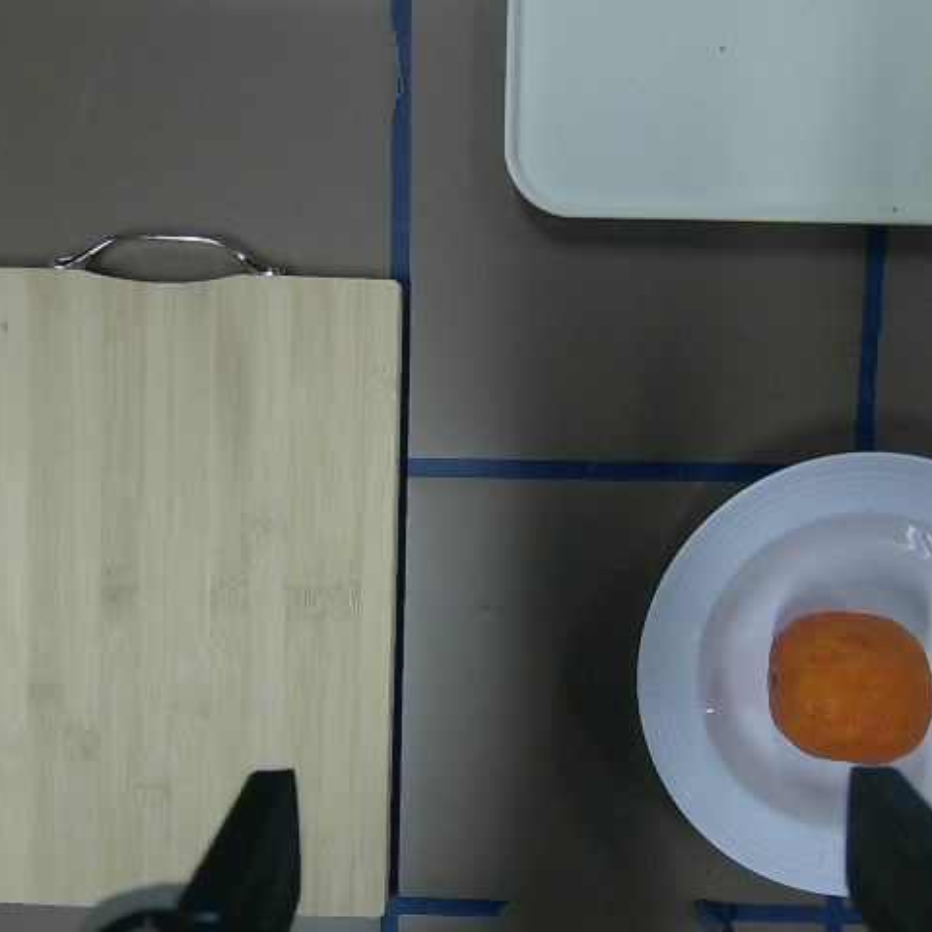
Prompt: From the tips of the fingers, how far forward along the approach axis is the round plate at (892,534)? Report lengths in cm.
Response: About 29.4 cm

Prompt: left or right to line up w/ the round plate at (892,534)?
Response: Right

